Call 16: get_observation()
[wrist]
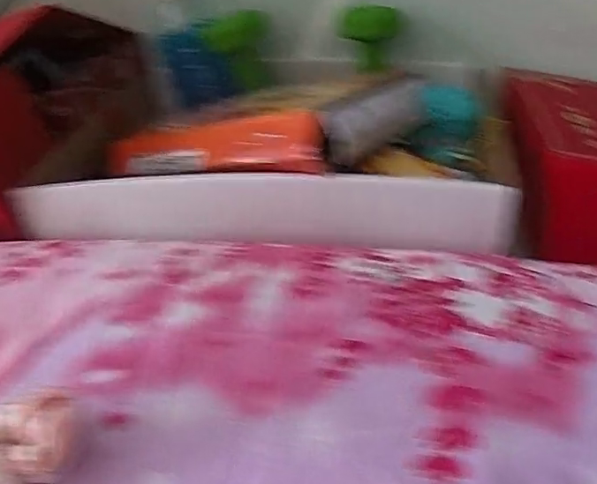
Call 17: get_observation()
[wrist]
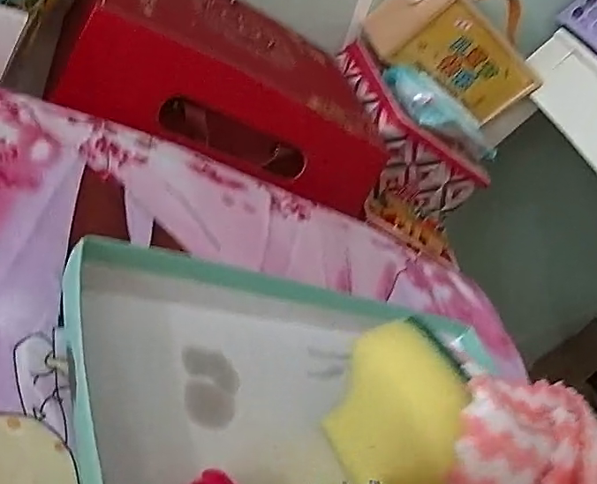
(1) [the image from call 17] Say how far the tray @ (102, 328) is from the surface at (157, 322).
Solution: ~31 mm
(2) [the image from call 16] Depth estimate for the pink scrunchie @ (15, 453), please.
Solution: About 223 mm.
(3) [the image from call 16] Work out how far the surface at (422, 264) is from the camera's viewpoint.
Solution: Depth: 356 mm.
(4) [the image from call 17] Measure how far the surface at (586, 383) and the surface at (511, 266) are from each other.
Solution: roughly 528 mm
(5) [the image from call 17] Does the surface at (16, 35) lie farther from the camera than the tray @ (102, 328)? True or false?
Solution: True.
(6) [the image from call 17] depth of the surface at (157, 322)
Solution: About 252 mm from the camera.
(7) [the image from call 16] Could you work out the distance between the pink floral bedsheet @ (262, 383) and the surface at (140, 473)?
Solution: Around 81 mm, point to point.
